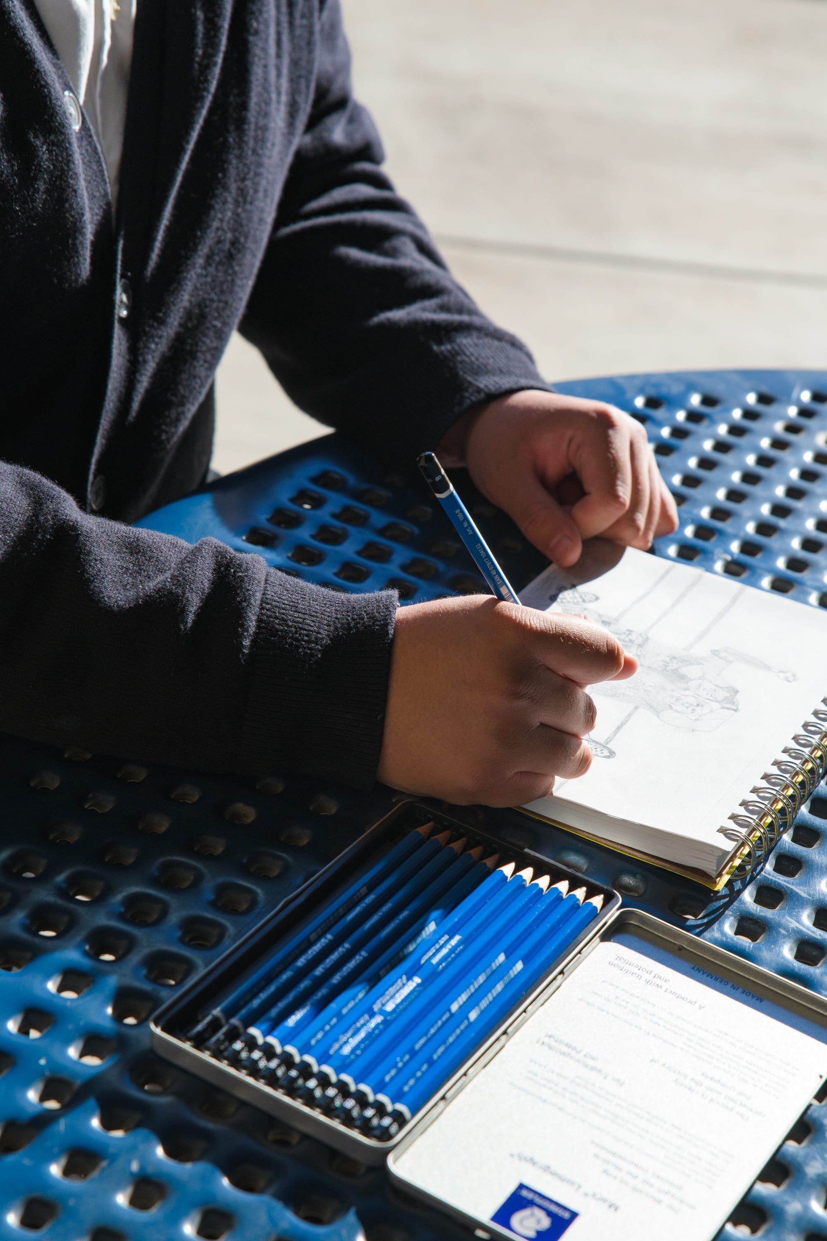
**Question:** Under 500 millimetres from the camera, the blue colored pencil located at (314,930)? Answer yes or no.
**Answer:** No

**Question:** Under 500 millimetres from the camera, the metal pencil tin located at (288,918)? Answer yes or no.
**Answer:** No

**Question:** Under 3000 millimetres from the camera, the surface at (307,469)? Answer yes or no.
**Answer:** Yes

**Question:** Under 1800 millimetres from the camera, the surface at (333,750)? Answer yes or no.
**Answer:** Yes

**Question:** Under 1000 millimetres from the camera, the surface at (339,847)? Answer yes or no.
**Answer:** Yes

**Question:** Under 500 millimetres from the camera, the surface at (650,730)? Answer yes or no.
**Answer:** No

